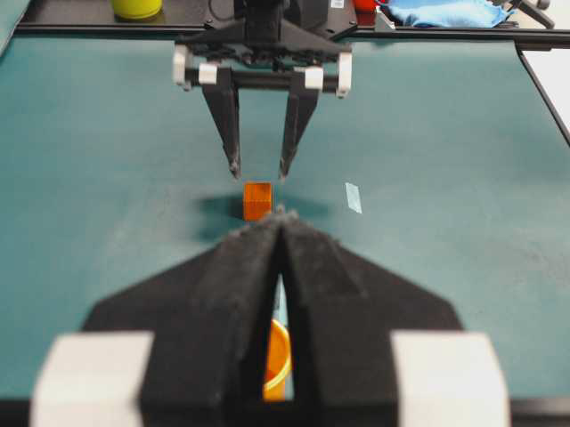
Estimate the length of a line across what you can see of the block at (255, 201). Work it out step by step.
Real size ≈ 2.8 cm
Edges: (242, 201), (272, 201)
Apparent size = 272 - 242 = 30 px
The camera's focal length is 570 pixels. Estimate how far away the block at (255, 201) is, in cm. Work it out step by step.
Depth = focal length · real size / apparent size = 570 · 2.8 / 30 = 53.2 cm
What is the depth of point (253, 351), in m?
0.09
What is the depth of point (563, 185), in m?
0.58
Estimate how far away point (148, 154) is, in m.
0.60
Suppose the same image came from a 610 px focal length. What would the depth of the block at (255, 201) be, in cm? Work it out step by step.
Depth = focal length · real size / apparent size = 610 · 2.8 / 30 = 56.9 cm
